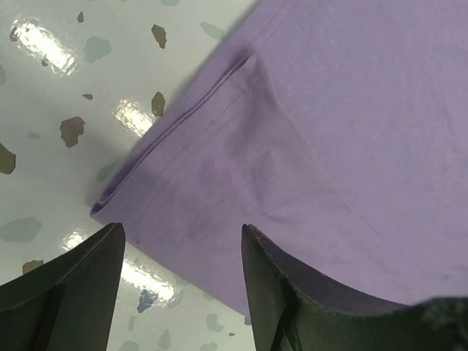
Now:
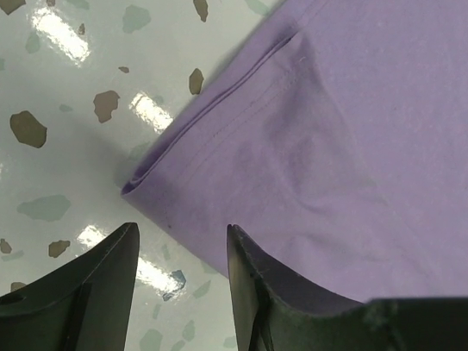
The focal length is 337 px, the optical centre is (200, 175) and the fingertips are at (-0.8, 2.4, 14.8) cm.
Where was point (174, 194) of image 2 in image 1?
[142, 211]
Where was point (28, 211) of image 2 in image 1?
[1, 234]
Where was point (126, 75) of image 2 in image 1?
[90, 101]
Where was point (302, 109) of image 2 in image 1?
[259, 126]
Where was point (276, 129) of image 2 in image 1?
[237, 146]
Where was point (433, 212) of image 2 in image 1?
[396, 215]
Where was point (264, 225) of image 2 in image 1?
[229, 237]
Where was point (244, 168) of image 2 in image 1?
[208, 184]
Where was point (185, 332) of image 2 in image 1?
[161, 342]
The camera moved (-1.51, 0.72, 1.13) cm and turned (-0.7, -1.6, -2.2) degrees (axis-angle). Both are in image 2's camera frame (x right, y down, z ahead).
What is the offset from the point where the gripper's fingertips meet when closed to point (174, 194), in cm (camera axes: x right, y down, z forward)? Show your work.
Same point in image 1: (142, 211)
Lens distortion: small
Corrected for the turn = (142, 211) rotated by (0.7, 1.6, 2.2) degrees = (150, 205)
Shift in x = 150 − 174 = -24 px
Pixels from centre = 150 − 200 = -50 px
Depth = (focal length × move right − pixels from centre × move ahead) ÷ shift = (337 × (-1.51) − (-50) × 1.13) ÷ (-24) = (-508.87 − (-56.5)) ÷ (-24) = -452.37 ÷ (-24) = 18.8 cm
Right of the camera = (x − centre x) × depth ÷ focal length = (174 − 200) × 18.8 ÷ 337 = -1.5 cm
Down from the camera = (y − centre y) × depth ÷ focal length = (194 − 175) × 18.8 ÷ 337 = 1.1 cm
From the fingertips = (right, down, depth) − fingertips = (-1.5, 1.1, 18.8) − (-0.8, 2.4, 14.8) = (-0.7, -1.3, 4.0) cm
Would closing now pinch that exact spot? no
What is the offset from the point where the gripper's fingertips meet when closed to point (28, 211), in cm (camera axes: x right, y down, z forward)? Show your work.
Same point in image 1: (1, 234)
Lens distortion: small, but the shift is too small to rely on once the turn is undone
Depth ≈ 17.2 cm
Right of the camera = (x − centre x) × depth ÷ focal length = (28 − 200) × 17.2 ÷ 337 = -8.8 cm
Down from the camera = (y − centre y) × depth ÷ focal length = (211 − 175) × 17.2 ÷ 337 = 1.8 cm
From the fingertips = (right, down, depth) − fingertips = (-8.8, 1.8, 17.2) − (-0.8, 2.4, 14.8) = (-8.0, -0.6, 2.4) cm
Would closing now pinch that exact spot? no
